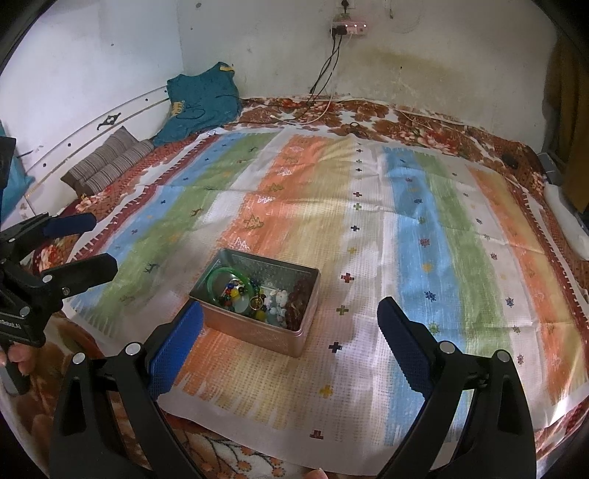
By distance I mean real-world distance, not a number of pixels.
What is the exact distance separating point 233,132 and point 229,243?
0.62m

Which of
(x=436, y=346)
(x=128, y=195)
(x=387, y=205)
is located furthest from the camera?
(x=128, y=195)

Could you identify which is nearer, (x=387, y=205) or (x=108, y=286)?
(x=108, y=286)

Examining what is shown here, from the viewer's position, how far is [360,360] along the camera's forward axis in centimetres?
23.4

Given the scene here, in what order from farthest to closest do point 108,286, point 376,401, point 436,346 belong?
point 108,286
point 376,401
point 436,346

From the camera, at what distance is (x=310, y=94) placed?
95.6 cm

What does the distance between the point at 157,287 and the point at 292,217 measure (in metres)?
0.28

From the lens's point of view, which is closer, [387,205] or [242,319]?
[242,319]

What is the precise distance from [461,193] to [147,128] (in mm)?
1329

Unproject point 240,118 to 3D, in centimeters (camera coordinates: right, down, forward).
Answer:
(-24.6, -55.9, 90.3)

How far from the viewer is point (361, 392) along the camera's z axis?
0.663 ft

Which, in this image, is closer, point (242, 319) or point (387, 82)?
point (242, 319)

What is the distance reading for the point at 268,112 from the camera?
903 mm

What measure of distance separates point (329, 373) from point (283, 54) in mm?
1236

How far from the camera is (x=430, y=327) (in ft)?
0.86

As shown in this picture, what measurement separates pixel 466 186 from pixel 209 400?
0.77 meters

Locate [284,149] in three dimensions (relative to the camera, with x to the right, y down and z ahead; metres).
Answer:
(-0.030, -0.278, 0.648)

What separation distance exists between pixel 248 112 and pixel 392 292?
0.99m

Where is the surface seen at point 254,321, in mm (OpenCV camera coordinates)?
(-40, 81, 217)

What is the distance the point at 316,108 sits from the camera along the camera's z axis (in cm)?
89.9

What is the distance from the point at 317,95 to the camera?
0.95m

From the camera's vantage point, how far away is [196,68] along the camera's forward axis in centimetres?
97.0

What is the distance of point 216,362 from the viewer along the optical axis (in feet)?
0.77
